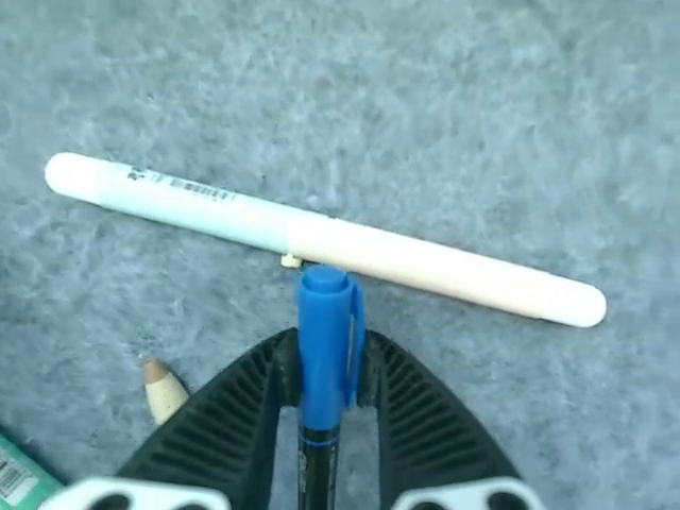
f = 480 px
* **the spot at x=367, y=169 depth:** 0.12m
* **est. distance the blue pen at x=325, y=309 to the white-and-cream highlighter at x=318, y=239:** 0.02m
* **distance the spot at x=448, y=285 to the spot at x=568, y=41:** 0.06m
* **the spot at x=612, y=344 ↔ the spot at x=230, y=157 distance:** 0.11m
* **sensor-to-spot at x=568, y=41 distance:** 0.11m
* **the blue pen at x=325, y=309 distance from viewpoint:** 0.11m
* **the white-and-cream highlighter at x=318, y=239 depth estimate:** 0.12m
